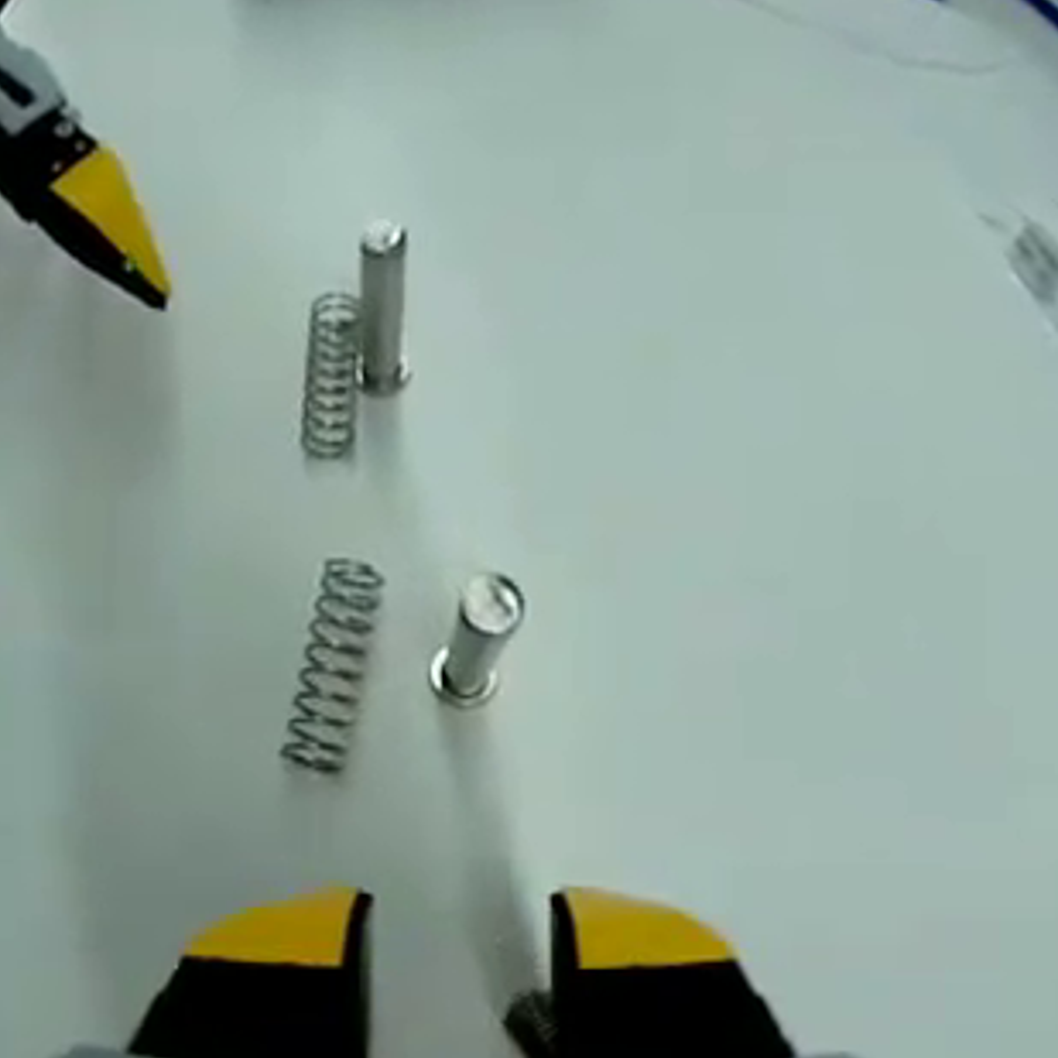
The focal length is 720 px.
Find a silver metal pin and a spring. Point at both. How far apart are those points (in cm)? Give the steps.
Silver metal pin: at (388, 368), depth ≈ 20.5 cm
Spring: at (350, 597), depth ≈ 18.7 cm
Difference across the image ≈ 6.6 cm
Depth difference = 20.5 - 18.7 = 1.8 cm
Distance = √(difference across the image² + depth difference²) = √(6.6² + 1.8²) = 6.8 cm
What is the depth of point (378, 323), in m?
0.186
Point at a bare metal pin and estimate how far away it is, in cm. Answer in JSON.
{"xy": [470, 683], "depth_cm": 16.4}
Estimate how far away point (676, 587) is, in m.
0.199
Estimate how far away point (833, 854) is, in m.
0.172
